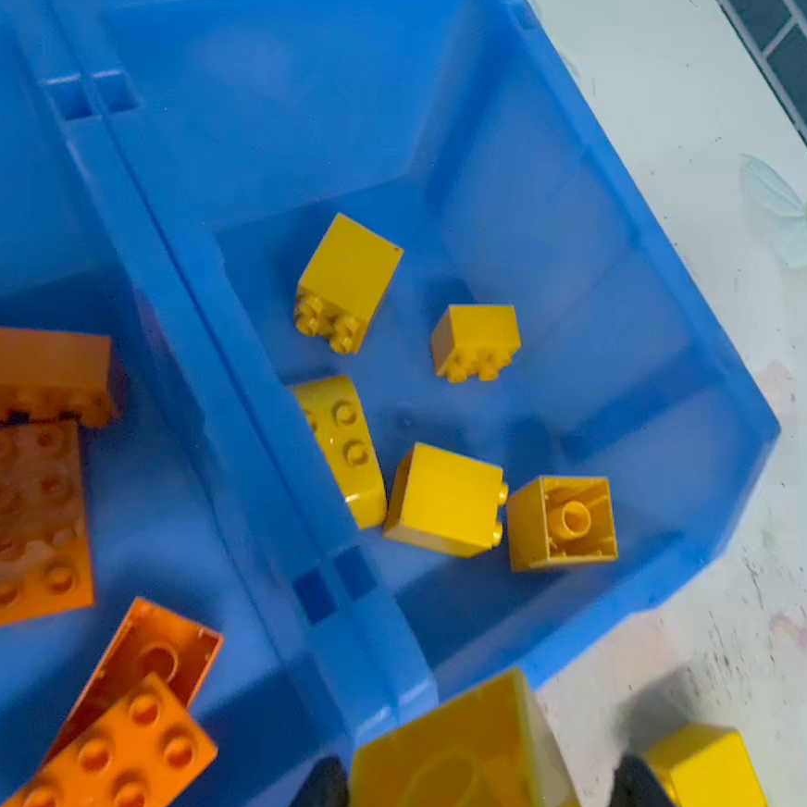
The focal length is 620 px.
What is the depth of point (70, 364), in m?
0.215
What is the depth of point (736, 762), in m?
0.263
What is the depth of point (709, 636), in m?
0.310
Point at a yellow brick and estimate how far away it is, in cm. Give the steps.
Location: (349, 271)
Opposite edges: (318, 335), (371, 231)
Size in pixels = sqrt((371 - 318)^2 + (335 - 231)^2) = 117 px
Real size ≈ 4.7 cm
Distance = focal length * real size / size in pixels = 620 * 4.7 / 117 = 24.9 cm
